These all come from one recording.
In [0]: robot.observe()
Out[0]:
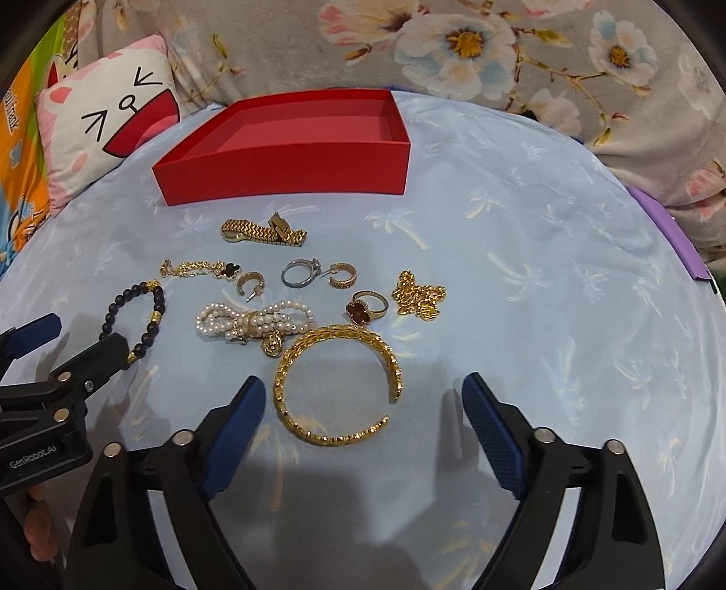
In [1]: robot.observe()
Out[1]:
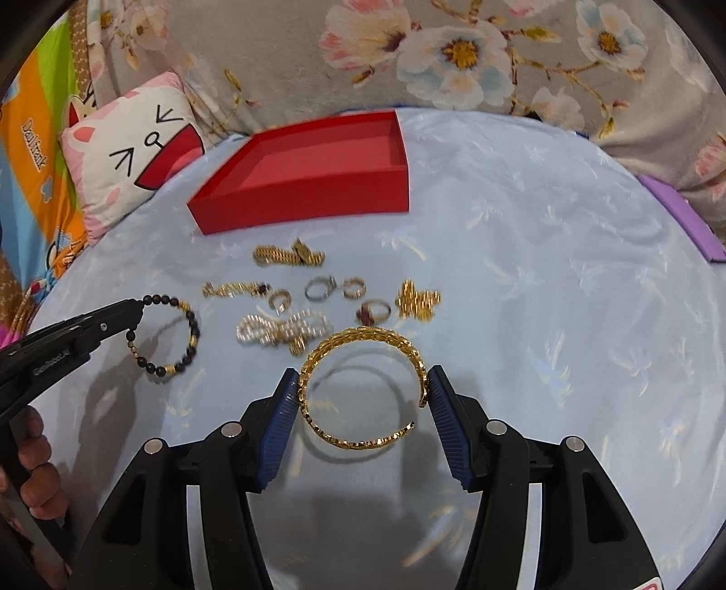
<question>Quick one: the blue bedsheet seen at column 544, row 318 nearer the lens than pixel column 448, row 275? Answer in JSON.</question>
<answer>{"estimate": true}</answer>
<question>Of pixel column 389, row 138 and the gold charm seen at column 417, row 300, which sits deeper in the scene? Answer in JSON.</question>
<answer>{"estimate": "pixel column 389, row 138"}</answer>
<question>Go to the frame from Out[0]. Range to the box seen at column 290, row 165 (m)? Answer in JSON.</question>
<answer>{"estimate_m": 0.204}</answer>
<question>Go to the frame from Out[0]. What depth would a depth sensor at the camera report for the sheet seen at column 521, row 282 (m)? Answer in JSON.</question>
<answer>{"estimate_m": 0.172}</answer>
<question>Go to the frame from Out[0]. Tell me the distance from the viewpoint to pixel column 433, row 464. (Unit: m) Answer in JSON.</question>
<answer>{"estimate_m": 0.105}</answer>
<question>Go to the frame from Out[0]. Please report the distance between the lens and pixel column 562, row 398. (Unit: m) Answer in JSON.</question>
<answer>{"estimate_m": 0.121}</answer>
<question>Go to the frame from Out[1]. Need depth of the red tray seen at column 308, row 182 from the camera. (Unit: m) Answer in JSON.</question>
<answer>{"estimate_m": 0.238}</answer>
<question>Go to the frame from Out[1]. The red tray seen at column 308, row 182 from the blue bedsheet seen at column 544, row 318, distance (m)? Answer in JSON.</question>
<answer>{"estimate_m": 0.226}</answer>
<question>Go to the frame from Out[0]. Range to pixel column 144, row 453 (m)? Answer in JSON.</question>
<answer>{"estimate_m": 0.058}</answer>
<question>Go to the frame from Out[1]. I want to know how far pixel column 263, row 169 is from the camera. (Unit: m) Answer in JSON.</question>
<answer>{"estimate_m": 0.390}</answer>
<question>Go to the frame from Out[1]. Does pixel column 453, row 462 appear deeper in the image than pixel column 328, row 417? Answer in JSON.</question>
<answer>{"estimate": false}</answer>
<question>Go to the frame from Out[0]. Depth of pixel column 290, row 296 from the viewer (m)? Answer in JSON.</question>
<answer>{"estimate_m": 0.159}</answer>
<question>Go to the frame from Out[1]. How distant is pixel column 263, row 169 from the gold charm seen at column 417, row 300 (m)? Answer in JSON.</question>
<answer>{"estimate_m": 0.352}</answer>
